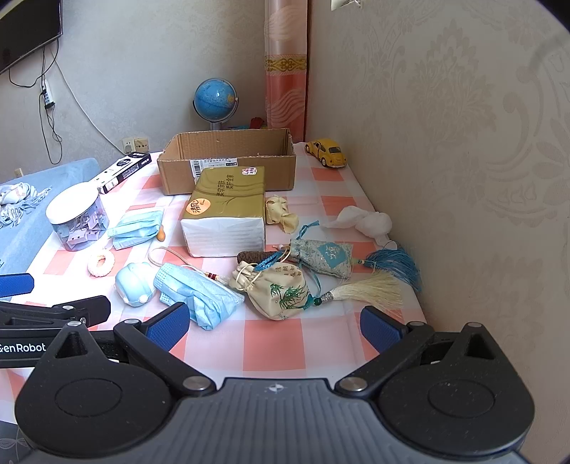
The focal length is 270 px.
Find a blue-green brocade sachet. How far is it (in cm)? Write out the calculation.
Position in the image: (324, 257)
Edge pixels: (290, 254), (352, 262)
Size in the image = √((352 - 290)² + (262 - 254)²) = 63 px
Physical size ≈ 7.2 cm
Depth = focal length · physical size / size in the image = 270 · 7.2 / 63 = 30.9 cm
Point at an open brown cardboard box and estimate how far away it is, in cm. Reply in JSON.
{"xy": [228, 144], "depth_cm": 50.3}
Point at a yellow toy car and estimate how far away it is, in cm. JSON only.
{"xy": [330, 152], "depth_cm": 50.0}
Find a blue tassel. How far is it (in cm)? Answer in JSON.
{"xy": [399, 264], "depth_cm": 30.6}
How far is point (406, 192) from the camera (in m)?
0.31
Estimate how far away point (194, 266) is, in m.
0.31
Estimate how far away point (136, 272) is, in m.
0.25
